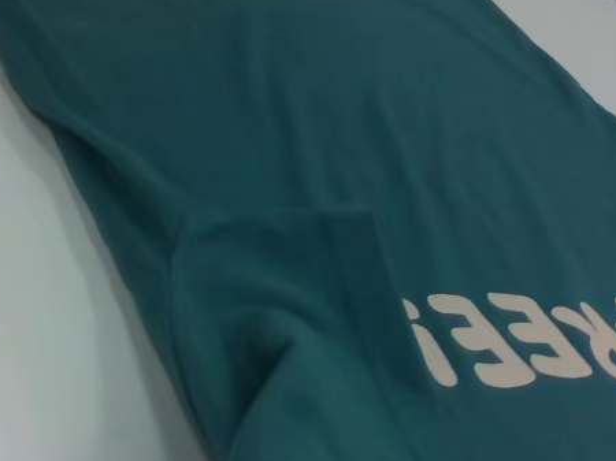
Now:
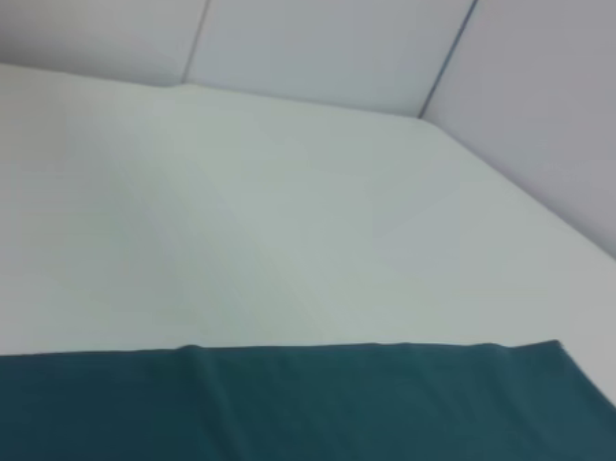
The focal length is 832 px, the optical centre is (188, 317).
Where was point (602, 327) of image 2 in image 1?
[610, 46]
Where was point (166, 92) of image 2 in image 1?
out of view
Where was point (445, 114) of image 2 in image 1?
out of view
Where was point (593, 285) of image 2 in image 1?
[608, 21]
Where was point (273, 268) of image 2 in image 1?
out of view
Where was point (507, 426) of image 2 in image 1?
[504, 79]
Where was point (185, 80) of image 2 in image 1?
out of view
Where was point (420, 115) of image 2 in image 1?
out of view
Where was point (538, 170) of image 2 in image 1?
out of view
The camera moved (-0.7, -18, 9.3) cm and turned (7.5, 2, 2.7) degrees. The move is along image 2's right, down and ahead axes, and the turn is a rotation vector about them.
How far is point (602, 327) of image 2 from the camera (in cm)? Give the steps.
Same point in image 1: (610, 46)
Lens distortion: small
Without the rotation = (610, 46) rotated by (-7.5, -2, -2.7) degrees = (551, 148)
Parallax in y = 148 - 327 = -179 px
Pixels from centre = 148 - 317 = -169 px
Depth = (focal length · move down - pixels from centre · move ahead) / parallax = (832 · (-18) - (-169) · 9.3) / (-179) = (-14976 - (-1571.7)) / (-179) = -13404.3 / (-179) = 74.9 cm
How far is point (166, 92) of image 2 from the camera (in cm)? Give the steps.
Same point in image 1: out of view, so can't triangulate
Depth by eye ≈ 89.4 cm
